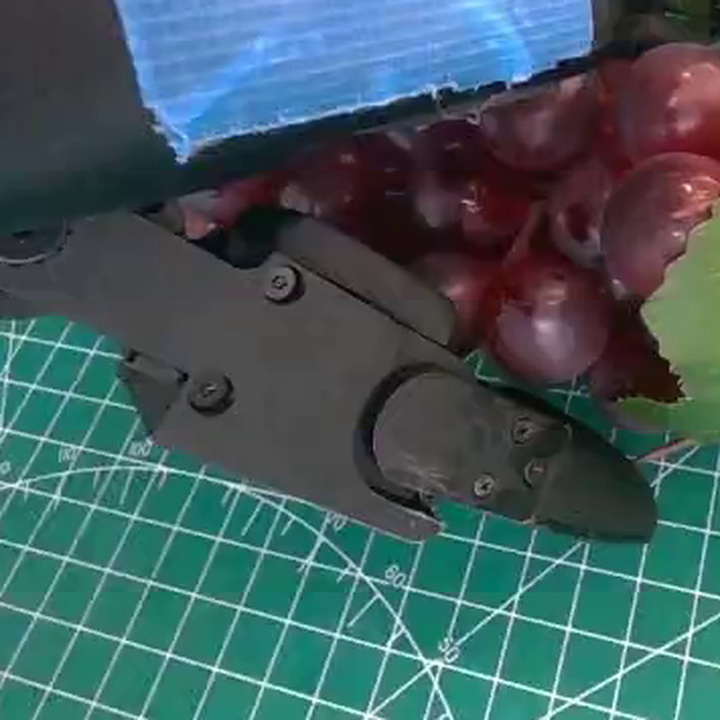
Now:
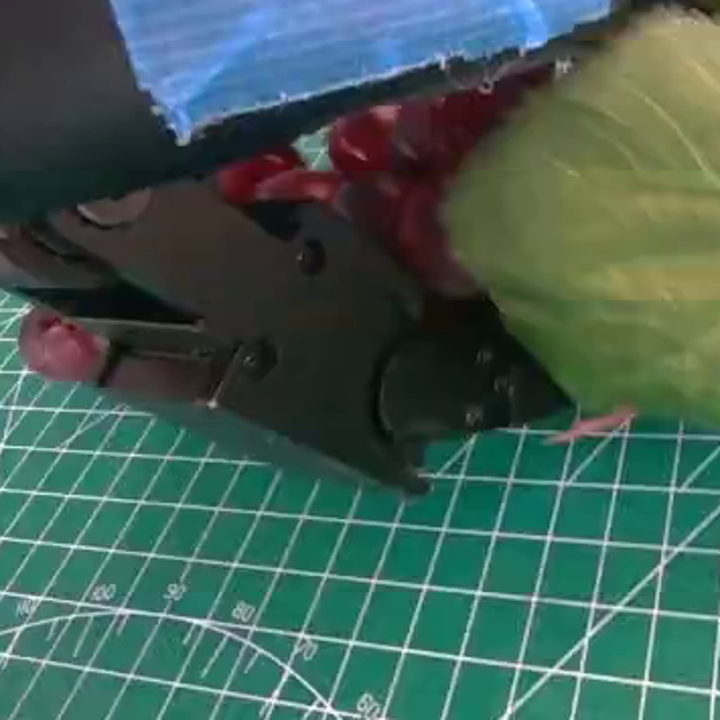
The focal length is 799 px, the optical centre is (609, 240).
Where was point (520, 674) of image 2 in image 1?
[531, 562]
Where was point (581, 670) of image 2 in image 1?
[585, 564]
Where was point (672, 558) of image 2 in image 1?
[670, 474]
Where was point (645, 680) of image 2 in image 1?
[641, 578]
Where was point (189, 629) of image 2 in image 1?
[226, 491]
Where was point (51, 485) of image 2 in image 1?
[73, 338]
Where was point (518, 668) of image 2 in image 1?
[529, 556]
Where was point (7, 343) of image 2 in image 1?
hidden
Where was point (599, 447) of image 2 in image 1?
hidden
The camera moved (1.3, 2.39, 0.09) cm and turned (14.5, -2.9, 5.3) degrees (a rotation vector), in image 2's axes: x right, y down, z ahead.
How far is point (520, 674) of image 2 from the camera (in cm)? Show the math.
Same point in image 1: (531, 562)
Lens distortion: small
Without the rotation = (531, 562) rotated by (-14.5, 2.9, -5.3) degrees = (608, 834)
Shift in y = 834 - 674 = 160 px
Pixels from centre = 834 - 240 = 594 px
Depth = (focal length * move down - pixels from centre * move ahead) / shift = (799 * 2.39 - 594 * 0.09) / 160 = (1909.61 - 53.46) / 160 = 1856.15 / 160 = 11.6 cm
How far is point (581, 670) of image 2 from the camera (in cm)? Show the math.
Same point in image 1: (585, 564)
Lens distortion: small
Without the rotation = (585, 564) rotated by (-14.5, 2.9, -5.3) degrees = (670, 832)
Shift in y = 832 - 670 = 162 px
Pixels from centre = 832 - 240 = 592 px
Depth = (focal length * move down - pixels from centre * move ahead) / shift = (799 * 2.39 - 592 * 0.09) / 162 = (1909.61 - 53.28) / 162 = 1856.33 / 162 = 11.5 cm
